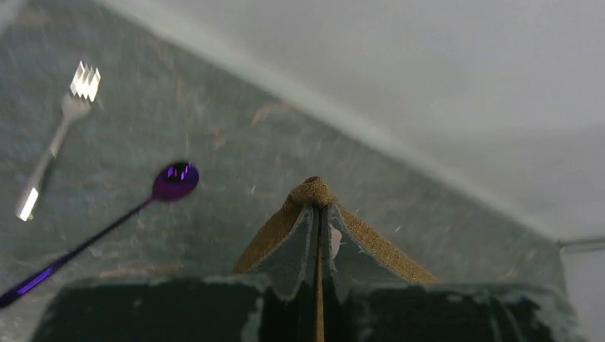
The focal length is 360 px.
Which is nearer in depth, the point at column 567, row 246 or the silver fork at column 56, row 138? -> The silver fork at column 56, row 138, by the look of it.
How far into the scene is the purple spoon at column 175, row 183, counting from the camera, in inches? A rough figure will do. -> 17 in or so.
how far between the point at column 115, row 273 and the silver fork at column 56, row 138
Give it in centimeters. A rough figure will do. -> Approximately 16 cm.
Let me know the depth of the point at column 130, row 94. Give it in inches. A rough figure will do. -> Somewhere near 18 in.
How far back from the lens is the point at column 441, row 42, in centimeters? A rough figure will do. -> I'd estimate 43 cm.
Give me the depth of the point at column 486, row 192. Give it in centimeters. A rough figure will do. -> I'd estimate 71 cm.
